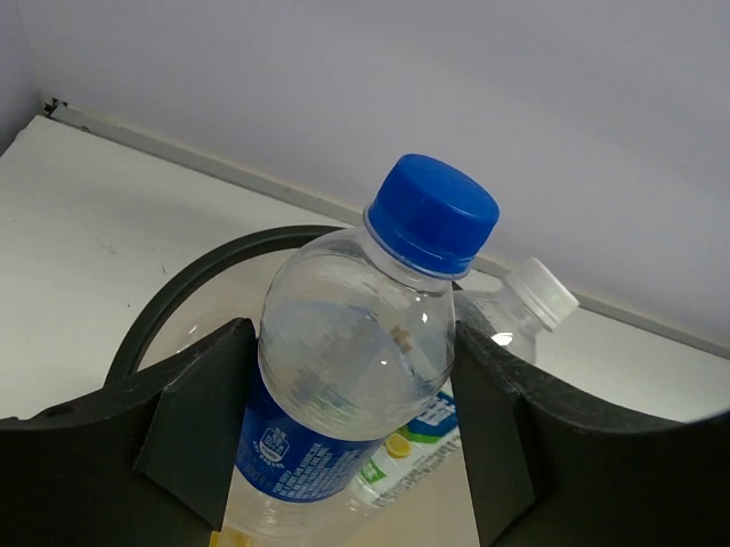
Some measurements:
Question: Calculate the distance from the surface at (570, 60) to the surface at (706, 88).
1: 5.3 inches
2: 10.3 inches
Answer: 1: 5.3 inches

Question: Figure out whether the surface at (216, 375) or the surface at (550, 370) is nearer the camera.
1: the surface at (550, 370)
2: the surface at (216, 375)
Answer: 2: the surface at (216, 375)

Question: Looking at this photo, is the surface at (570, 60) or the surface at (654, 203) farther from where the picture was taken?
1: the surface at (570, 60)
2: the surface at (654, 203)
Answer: 2: the surface at (654, 203)

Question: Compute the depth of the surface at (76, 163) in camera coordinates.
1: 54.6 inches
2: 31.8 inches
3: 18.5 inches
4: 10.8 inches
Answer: 3: 18.5 inches

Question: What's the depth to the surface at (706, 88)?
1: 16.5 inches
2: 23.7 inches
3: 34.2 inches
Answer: 1: 16.5 inches

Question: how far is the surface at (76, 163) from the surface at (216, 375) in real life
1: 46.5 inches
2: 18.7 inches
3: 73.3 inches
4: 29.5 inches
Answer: 2: 18.7 inches

